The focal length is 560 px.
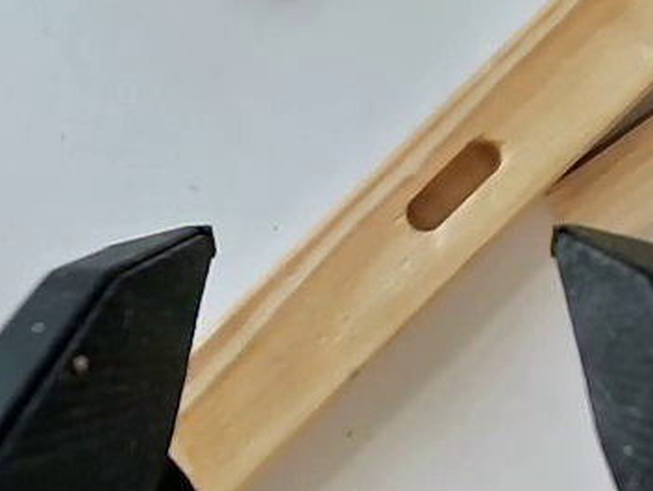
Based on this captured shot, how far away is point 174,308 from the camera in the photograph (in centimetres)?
9.1

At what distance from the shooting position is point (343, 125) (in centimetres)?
15.0

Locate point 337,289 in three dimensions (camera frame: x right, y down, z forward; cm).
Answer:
(0.3, 1.1, 13.8)

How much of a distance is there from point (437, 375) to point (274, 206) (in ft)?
0.209

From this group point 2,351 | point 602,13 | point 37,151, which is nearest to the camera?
point 2,351

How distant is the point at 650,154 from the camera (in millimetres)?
137

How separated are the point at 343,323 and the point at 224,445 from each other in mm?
42

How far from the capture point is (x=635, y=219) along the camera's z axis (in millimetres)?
139

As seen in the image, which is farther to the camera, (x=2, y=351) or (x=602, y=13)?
(x=602, y=13)

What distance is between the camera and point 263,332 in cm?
14.2

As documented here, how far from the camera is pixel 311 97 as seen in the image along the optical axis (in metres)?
0.151

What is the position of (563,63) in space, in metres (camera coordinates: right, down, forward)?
(0.056, -0.043, 0.125)

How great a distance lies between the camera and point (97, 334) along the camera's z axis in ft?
0.229

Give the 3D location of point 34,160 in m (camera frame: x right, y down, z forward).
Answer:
(-0.077, -0.023, 0.161)

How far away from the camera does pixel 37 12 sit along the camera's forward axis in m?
0.156

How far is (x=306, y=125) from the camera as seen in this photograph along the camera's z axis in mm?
151

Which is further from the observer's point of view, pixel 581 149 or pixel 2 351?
pixel 581 149

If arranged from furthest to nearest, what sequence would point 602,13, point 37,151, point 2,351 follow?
point 37,151
point 602,13
point 2,351

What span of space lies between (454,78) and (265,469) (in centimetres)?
11.2

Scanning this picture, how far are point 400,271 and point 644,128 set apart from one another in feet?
0.247

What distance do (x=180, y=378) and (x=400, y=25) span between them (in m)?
0.104
